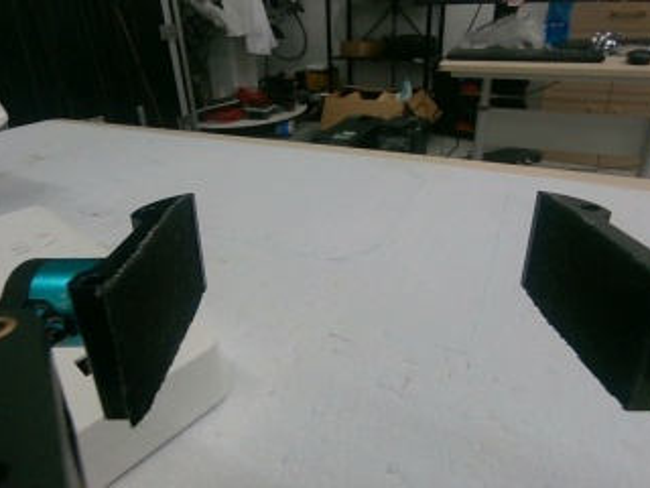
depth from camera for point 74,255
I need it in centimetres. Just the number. 23.9
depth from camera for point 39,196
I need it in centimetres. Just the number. 39.7
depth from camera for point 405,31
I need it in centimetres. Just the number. 309.0
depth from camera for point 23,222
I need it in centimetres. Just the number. 27.7
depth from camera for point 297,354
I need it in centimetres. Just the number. 20.7
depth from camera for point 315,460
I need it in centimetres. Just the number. 15.9
